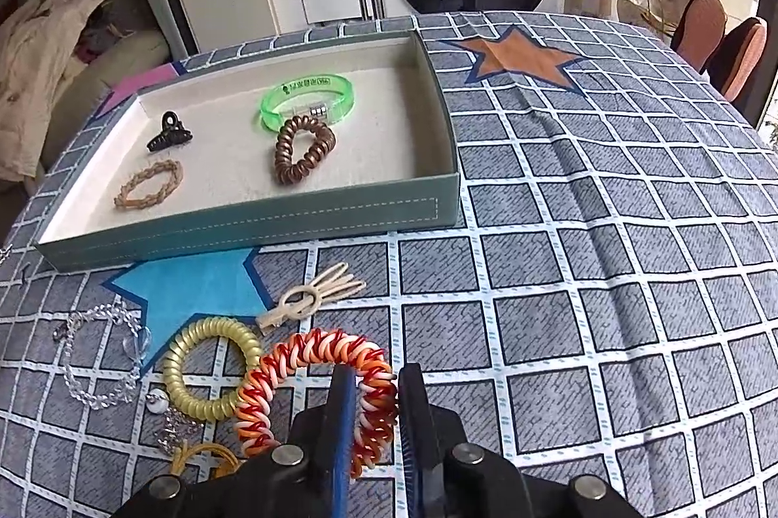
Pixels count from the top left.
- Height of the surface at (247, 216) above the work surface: 3 centimetres
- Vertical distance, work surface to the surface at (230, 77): 2 centimetres
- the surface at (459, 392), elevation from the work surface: 0 centimetres
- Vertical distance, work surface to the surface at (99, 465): 0 centimetres
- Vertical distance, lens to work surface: 16 centimetres
